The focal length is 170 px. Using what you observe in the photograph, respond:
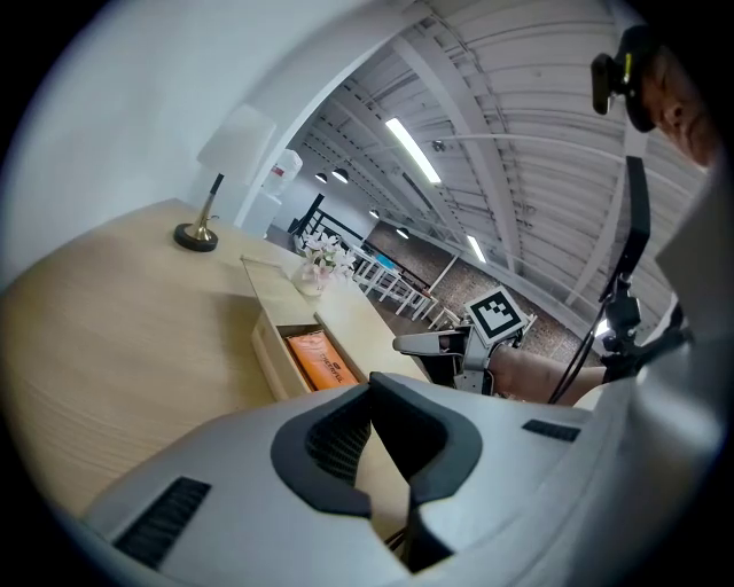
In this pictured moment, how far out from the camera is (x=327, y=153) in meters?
4.244

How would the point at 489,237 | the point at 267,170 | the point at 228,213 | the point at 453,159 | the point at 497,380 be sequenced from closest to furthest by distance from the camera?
the point at 497,380 → the point at 228,213 → the point at 267,170 → the point at 453,159 → the point at 489,237

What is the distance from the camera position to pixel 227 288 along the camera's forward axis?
0.334 metres

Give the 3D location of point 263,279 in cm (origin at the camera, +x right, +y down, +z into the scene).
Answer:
(-22.3, -2.8, 33.2)

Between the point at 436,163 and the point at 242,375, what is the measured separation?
369.4cm

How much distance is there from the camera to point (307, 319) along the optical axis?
32.0 cm

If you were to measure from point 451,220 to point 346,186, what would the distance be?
3.199 meters

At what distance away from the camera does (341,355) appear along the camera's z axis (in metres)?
0.295

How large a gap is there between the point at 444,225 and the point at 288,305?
514.0cm

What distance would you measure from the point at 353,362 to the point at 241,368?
0.606 ft

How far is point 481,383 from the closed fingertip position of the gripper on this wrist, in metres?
0.175

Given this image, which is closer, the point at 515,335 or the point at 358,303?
the point at 515,335

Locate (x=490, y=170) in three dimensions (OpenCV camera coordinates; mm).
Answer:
(1562, -1576, 1678)

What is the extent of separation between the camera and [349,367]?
0.282 metres

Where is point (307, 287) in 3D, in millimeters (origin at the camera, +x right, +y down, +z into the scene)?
(-196, -17, 539)

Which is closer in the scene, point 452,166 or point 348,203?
point 452,166

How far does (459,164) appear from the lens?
2247 millimetres

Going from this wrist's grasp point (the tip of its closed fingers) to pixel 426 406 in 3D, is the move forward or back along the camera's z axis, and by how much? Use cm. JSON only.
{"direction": "back", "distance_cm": 4.3}

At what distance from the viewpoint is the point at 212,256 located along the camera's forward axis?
1.233 ft

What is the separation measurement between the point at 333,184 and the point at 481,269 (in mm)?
5086

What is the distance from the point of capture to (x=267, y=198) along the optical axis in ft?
4.413

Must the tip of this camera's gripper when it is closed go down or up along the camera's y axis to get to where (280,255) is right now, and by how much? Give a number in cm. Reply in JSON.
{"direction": "up", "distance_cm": 21.1}

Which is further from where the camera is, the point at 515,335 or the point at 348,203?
the point at 348,203

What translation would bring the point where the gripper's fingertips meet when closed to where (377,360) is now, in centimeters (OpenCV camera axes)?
(1.9, 14.9, 38.2)

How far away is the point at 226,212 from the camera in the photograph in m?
0.769

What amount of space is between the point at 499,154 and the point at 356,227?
159.48 inches

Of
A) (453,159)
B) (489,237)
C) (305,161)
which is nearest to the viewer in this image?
(453,159)
